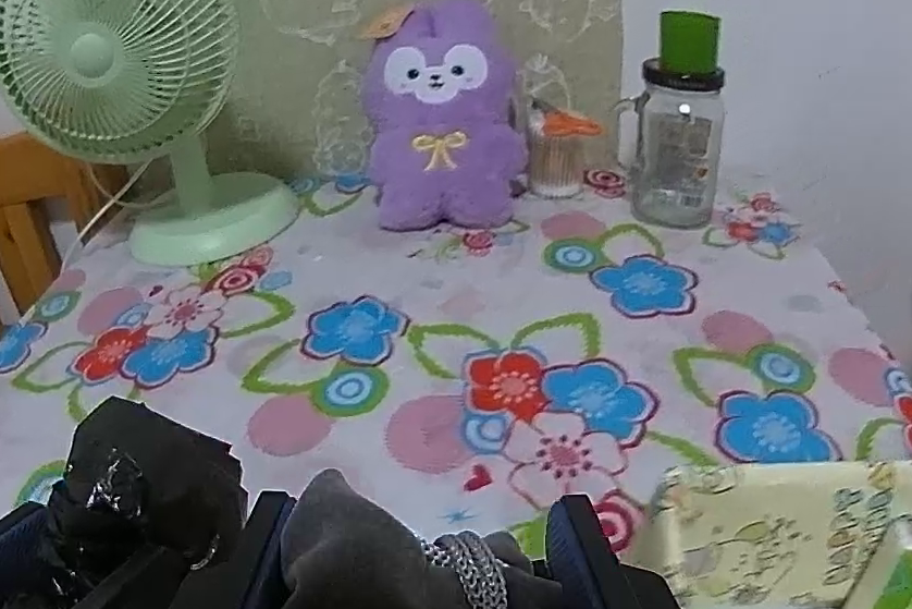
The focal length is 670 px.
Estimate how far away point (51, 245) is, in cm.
77.8
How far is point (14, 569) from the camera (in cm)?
12.4
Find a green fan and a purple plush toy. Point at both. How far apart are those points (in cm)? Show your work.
Green fan: at (111, 15), depth: about 40.5 cm
Purple plush toy: at (438, 85), depth: about 55.4 cm
Gap across the image: about 23.8 cm
Depth gap = 55.4 - 40.5 = 14.9 cm
Straight-line distance = sqrt(gap across the image^2 + depth gap^2) = sqrt(23.8^2 + 14.9^2) = 28.1 cm
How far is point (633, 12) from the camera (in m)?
0.587
